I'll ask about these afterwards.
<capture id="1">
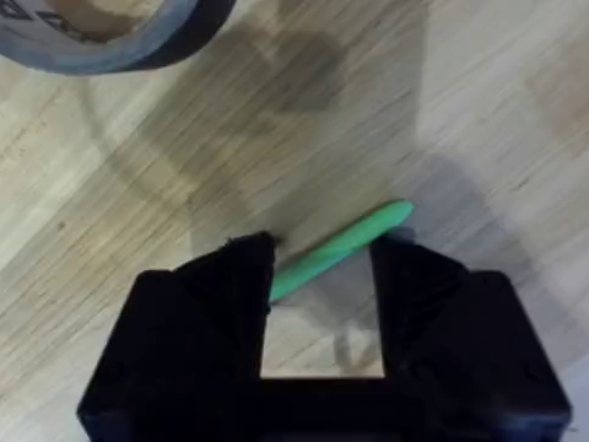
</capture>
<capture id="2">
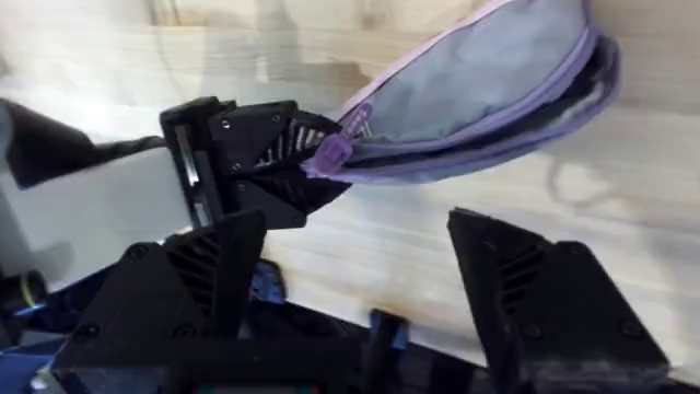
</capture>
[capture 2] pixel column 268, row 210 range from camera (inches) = 11.2
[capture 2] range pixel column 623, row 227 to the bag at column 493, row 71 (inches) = 7.2
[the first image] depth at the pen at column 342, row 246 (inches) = 7.9
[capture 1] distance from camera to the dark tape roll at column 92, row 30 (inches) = 7.2
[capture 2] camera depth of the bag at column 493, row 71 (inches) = 8.3
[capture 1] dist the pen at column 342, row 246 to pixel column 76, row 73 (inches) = 4.8
